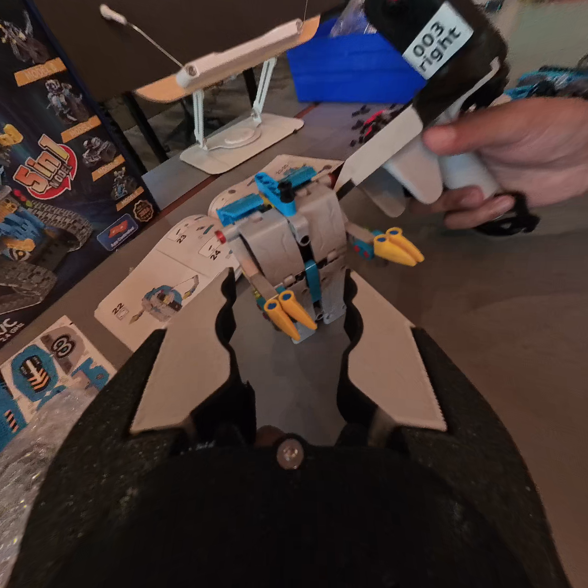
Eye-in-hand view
What's the range from the camera to the surface at x=173, y=154? No need to be exact.
=> 94 inches
Guess how far the surface at x=236, y=173 is from the lens. No need to be exact.
=> 17 inches
I'd like the distance from the camera to the surface at x=36, y=122. No need to be exact.
=> 9 inches
Give me the range from the camera to the surface at x=546, y=117. No need to be exact.
=> 6 inches
Which has the larger depth value, the surface at x=461, y=87 or the surface at x=35, y=89?
=> The surface at x=35, y=89
From the camera, how far is the surface at x=457, y=393? No need to be exact.
=> 3 inches
